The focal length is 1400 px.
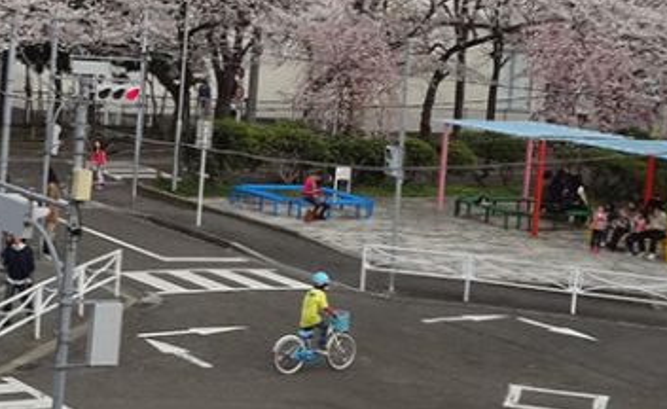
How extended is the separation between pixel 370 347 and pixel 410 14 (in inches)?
1139

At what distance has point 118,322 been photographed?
48.7 ft

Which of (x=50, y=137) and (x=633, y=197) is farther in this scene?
(x=633, y=197)

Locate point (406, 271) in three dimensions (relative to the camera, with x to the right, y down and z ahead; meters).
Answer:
(1.62, 1.50, 31.26)

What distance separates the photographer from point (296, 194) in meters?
41.3

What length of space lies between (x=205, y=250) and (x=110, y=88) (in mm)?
5092

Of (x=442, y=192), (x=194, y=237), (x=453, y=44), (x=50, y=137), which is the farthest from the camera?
(x=453, y=44)

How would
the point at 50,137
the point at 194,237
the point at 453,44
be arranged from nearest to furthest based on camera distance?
1. the point at 50,137
2. the point at 194,237
3. the point at 453,44

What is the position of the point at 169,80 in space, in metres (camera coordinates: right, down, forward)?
(-5.85, -4.43, 50.01)

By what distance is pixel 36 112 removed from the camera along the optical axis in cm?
6146

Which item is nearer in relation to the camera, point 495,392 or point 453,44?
point 495,392

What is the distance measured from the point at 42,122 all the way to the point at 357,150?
18.1 m

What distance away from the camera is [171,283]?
96.4 feet

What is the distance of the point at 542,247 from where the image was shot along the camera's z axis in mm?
37462

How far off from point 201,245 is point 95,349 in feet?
64.6

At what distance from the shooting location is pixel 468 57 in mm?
67440

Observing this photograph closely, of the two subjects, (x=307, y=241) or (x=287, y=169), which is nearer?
(x=307, y=241)

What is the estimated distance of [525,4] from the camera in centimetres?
4931

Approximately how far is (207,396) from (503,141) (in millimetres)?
31879

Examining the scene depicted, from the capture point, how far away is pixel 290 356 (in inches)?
884

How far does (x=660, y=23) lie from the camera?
47.0m

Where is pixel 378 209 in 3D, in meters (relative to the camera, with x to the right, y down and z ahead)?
(1.34, 0.14, 42.30)

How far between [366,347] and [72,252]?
10637 millimetres
